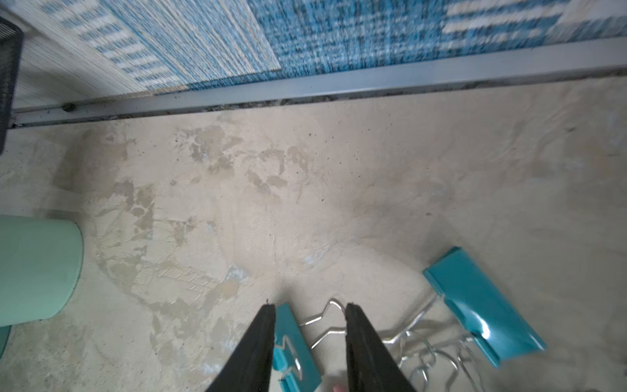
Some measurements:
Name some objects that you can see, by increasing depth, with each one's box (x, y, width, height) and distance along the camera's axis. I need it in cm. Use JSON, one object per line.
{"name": "teal binder clip", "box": [423, 247, 123, 120], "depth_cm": 10.9}
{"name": "teal binder clip", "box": [272, 303, 49, 89], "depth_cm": 13.8}

